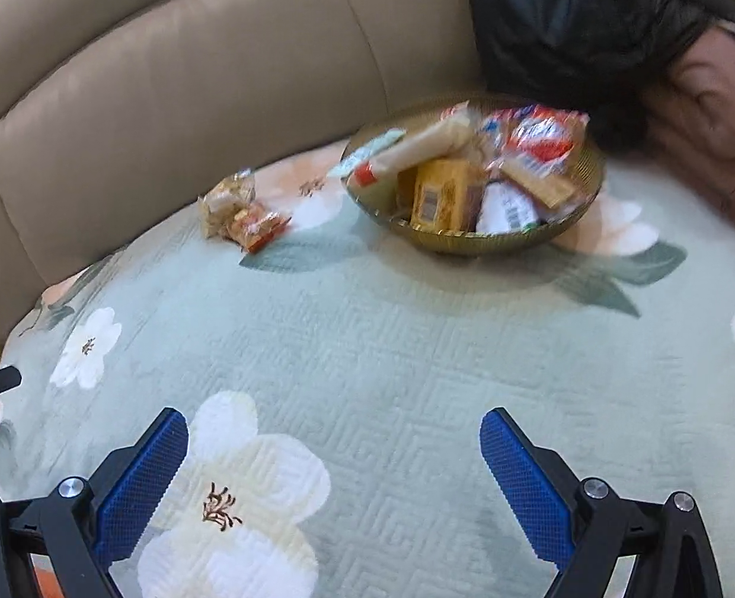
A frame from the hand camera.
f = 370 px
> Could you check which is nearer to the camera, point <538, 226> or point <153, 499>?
point <153, 499>
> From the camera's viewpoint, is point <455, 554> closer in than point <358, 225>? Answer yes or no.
yes
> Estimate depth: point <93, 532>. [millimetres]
50
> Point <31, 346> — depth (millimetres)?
414
